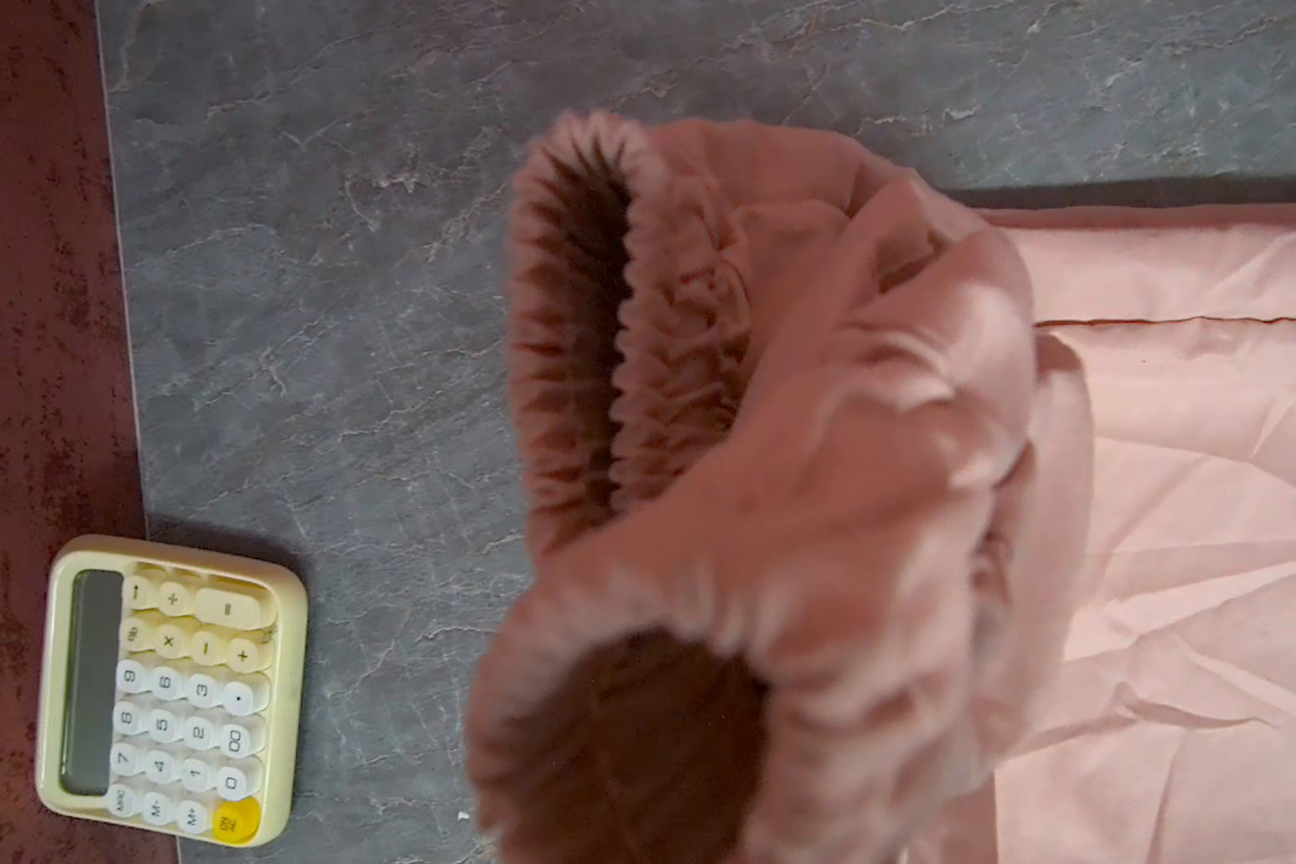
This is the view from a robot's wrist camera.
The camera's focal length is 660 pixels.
the cream calculator range from camera - 0.308 m
the cream calculator_width - 0.123 m
